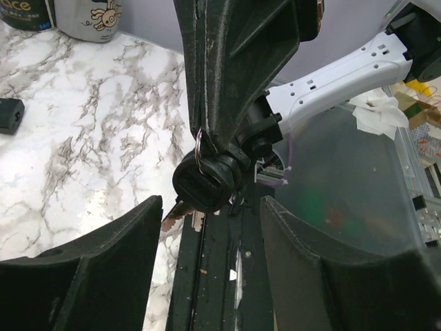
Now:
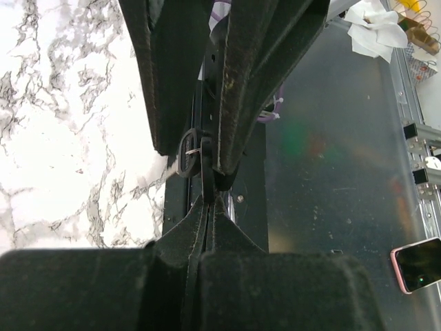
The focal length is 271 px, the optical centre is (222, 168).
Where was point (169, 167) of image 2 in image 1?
[186, 219]
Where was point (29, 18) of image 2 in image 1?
[92, 99]
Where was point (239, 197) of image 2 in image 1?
[247, 253]
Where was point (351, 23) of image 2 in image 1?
[355, 106]
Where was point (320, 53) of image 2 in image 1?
[327, 130]
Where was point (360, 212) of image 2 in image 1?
hidden
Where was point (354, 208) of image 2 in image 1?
hidden
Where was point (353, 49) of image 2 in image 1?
[358, 127]
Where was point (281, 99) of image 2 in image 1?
[289, 167]
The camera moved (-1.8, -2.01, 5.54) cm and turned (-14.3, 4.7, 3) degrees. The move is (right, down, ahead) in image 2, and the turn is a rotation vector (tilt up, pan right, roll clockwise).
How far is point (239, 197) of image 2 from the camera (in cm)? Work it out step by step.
In image 1: (247, 253)
Lens distortion: small
Corrected for the turn = (247, 253) rotated by (14.3, -4.7, -3) degrees = (226, 182)
Parallax in y = 182 - 197 = -15 px
Pixels from centre = 182 - 168 = 14 px
Depth = (focal length × move down - pixels from centre × move ahead) / parallax = (271 × (-2.01) - 14 × 5.54) / (-15) = (-544.71 - 77.56) / (-15) = -622.27 / (-15) = 41.5 cm
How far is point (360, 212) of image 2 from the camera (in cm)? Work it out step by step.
In image 1: hidden, so can't triangulate
Depth ≈ 50.1 cm
